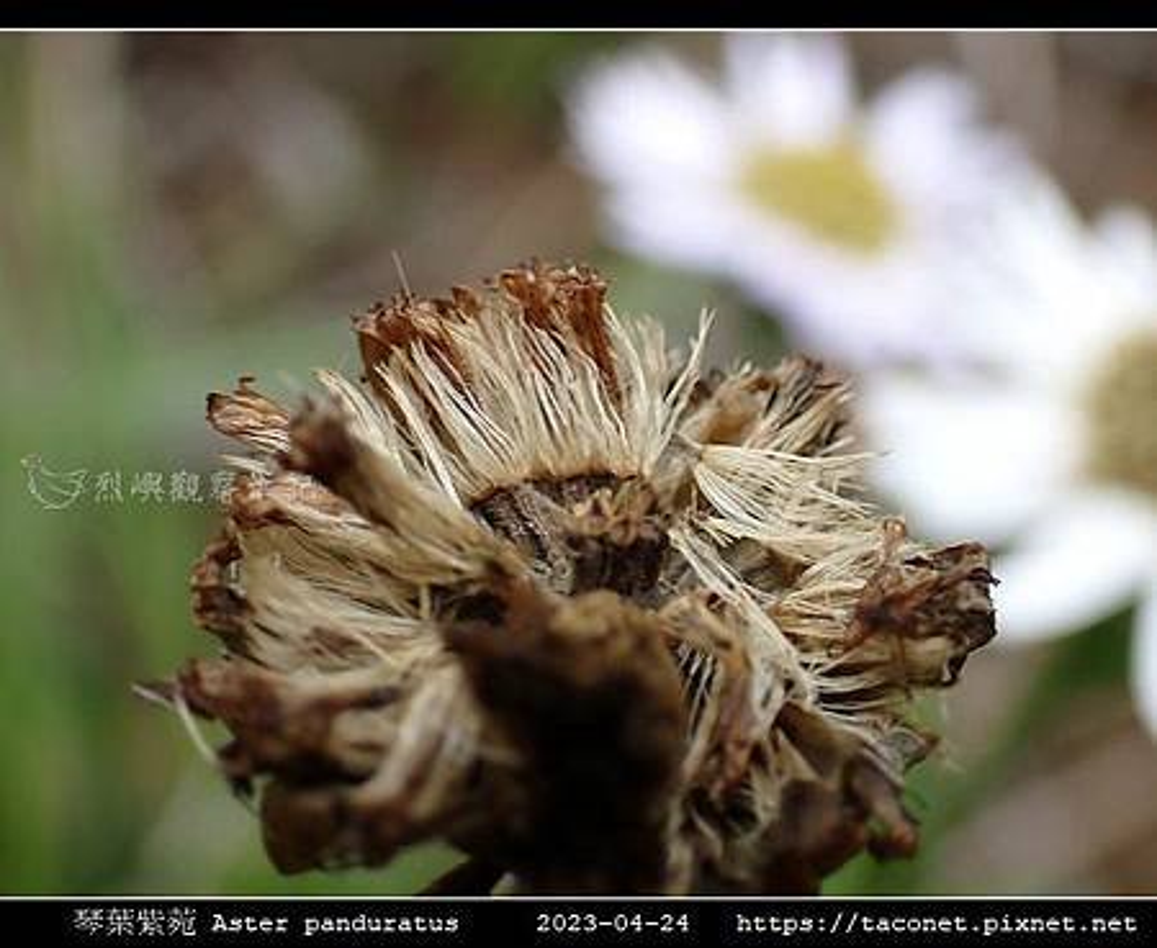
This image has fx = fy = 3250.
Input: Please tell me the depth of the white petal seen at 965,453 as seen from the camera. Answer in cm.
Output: 17.5
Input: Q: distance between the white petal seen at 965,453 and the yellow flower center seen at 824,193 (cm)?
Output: 5.0
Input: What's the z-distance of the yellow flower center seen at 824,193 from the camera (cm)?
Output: 22.1
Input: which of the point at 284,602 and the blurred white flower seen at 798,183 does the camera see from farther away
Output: blurred white flower seen at 798,183
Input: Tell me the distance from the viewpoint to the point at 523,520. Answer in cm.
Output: 11.0
